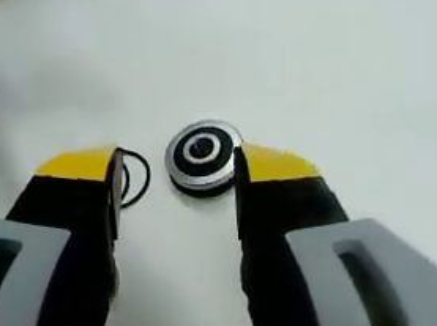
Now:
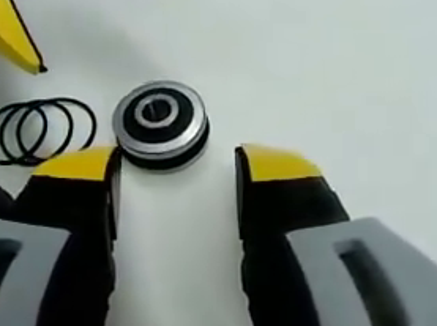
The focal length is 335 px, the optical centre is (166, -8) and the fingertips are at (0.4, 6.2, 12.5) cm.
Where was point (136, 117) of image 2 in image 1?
[184, 156]
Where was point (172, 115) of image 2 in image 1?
[215, 150]
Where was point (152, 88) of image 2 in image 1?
[195, 129]
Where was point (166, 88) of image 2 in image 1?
[207, 127]
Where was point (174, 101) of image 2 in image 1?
[215, 137]
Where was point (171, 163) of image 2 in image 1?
[216, 191]
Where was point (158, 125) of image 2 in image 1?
[204, 160]
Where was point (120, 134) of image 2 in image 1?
[172, 171]
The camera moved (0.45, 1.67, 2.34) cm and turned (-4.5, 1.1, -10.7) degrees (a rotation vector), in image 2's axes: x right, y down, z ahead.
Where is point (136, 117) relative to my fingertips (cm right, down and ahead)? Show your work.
In image 1: (184, 156)
Lens distortion: large, but it has little effect on this depth
Without the rotation = (184, 156) rotated by (4.5, -1.1, 10.7) degrees = (150, 125)
Disparity in x = 150 - 136 = 14 px
Pixels from centre = 150 - 166 = -16 px
Depth = (focal length × move right - pixels from centre × move ahead) / disparity = (335 × 0.45 - (-16) × 2.34) / 14 = (150.75 - (-37.44)) / 14 = 188.19 / 14 = 13.4 cm
Right of the camera ≈ -1.3 cm
Down from the camera ≈ 5.3 cm
Offset = (right, down, depth) - fingertips = (-1.3, 5.3, 13.4) - (0.4, 6.2, 12.5) = (-1.7, -0.9, 0.9) cm
Would closing now pinch that exact spot? maybe
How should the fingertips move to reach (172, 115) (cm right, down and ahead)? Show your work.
In image 1: (215, 150)
Lens distortion: too large to triangulate
Depth ≈ 13.6 cm
Right of the camera ≈ 0.3 cm
Down from the camera ≈ 5.3 cm
Offset = (right, down, depth) - fingertips = (0.3, 5.3, 13.6) - (0.4, 6.2, 12.5) = (-0.1, -0.9, 1.1) cm
Would closing now pinch that exact spot? maybe
